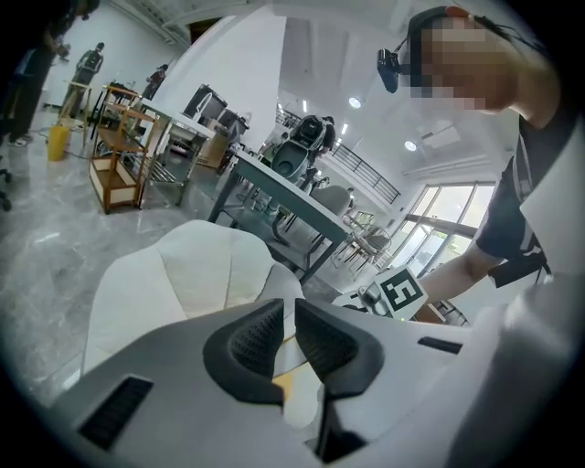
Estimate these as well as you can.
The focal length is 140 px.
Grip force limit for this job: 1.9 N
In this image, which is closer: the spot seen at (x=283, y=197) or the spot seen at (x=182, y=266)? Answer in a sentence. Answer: Of the spot seen at (x=182, y=266) and the spot seen at (x=283, y=197), the one nearer the lens is the spot seen at (x=182, y=266).
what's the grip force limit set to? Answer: 1.9 N
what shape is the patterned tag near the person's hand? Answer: Square
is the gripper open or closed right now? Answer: Partly open, small gap
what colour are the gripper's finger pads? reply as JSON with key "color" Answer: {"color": "black"}
